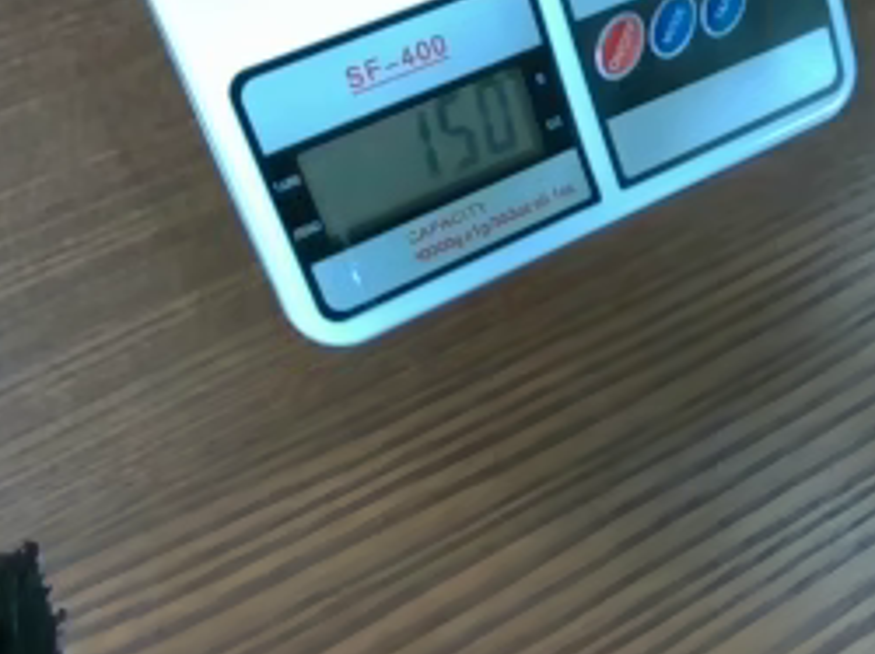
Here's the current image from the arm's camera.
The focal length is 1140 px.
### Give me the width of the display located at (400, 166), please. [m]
0.021 m.

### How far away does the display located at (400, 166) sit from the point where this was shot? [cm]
23.9 cm.

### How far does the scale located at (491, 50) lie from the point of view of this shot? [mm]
243 mm.

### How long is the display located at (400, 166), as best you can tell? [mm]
50 mm.

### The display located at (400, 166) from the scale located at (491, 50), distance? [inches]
1.2 in.

